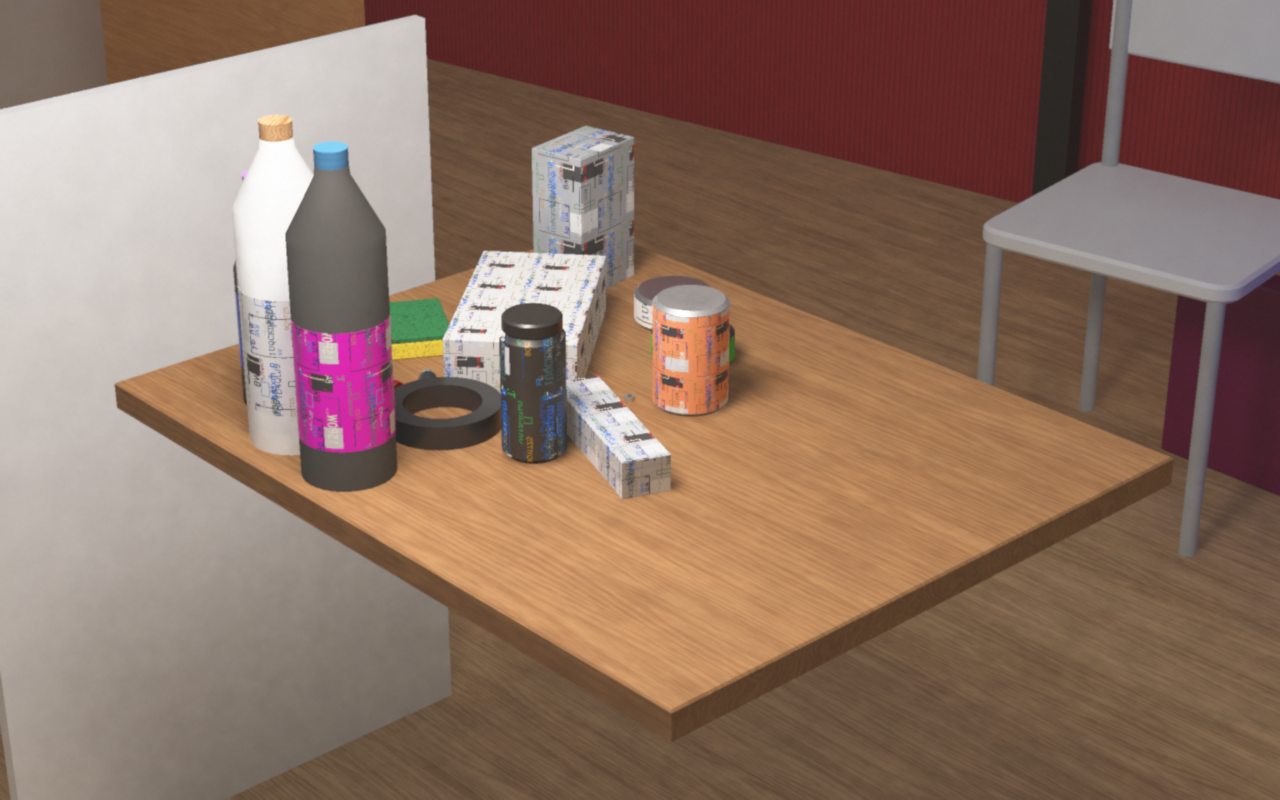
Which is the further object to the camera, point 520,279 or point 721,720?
point 721,720

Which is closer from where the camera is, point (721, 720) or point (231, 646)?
point (231, 646)

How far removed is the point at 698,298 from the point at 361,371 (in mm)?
353

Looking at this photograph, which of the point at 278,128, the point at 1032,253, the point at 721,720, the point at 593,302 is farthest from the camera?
the point at 1032,253

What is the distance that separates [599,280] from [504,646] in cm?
110.2

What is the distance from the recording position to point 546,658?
183.6 cm

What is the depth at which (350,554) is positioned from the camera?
3008mm

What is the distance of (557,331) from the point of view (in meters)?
2.060

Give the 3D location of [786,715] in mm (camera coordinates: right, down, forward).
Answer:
(204, 439, 3178)

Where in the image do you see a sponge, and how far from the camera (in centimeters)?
(417,328), 233.2 centimeters

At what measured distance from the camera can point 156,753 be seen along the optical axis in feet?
9.480

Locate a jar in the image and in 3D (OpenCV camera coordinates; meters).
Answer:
(533, 383), at (-0.096, -0.015, 2.066)

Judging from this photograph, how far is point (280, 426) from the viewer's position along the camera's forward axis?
83.09 inches

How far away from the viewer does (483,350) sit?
2.215 meters

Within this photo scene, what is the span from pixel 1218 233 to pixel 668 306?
66.53 inches

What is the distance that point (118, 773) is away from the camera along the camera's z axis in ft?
9.376

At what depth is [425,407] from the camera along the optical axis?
2.211m

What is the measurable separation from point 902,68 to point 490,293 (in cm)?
296.9

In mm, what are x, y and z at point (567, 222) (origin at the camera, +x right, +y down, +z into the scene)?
(-77, -189, 2432)
